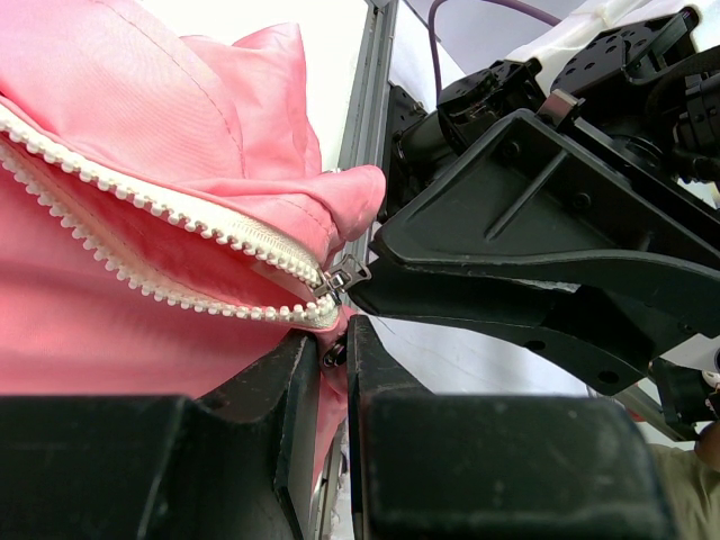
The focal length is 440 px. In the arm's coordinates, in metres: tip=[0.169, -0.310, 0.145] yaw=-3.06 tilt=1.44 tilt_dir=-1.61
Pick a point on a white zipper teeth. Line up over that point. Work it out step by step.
White zipper teeth: at (170, 208)
Where the gripper would land: (335, 323)
Error right in the image: about -0.066 m
Error up in the image: about 0.001 m
Image right, in the arm's axes = (cos(yaw), sin(yaw)) = (cos(-3.06), sin(-3.06)) = (-0.997, -0.082)
Image up, in the arm's axes = (-sin(yaw), cos(yaw)) = (0.082, -0.997)
Move = error right * image right + error up * image up = -0.066 * (-0.997, -0.082) + 0.001 * (0.082, -0.997) = (0.066, 0.004) m
Goal = tip + move = (0.169, -0.310) + (0.066, 0.004) = (0.235, -0.306) m
Length of the move = sqrt(0.066^2 + 0.004^2) = 0.066 m
Lined up already (within 0.02 m)? 0.066 >= 0.02, so no
